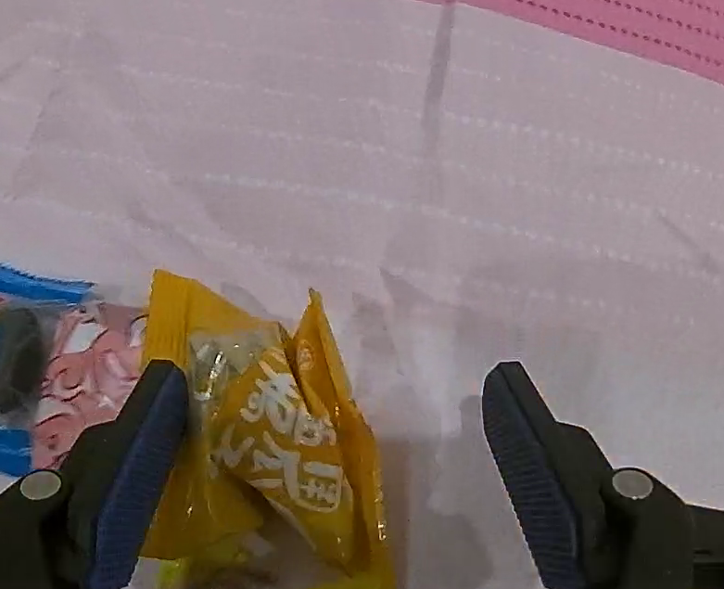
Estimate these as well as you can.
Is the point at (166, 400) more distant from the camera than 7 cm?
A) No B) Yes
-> B) Yes
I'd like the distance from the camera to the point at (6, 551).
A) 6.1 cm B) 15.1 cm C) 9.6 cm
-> A) 6.1 cm
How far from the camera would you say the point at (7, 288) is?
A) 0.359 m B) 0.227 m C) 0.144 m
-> C) 0.144 m
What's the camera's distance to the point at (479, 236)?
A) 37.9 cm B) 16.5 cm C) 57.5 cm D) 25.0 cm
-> B) 16.5 cm
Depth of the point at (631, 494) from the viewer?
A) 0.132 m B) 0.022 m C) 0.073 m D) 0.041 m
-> C) 0.073 m
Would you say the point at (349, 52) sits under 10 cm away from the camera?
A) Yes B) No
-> B) No
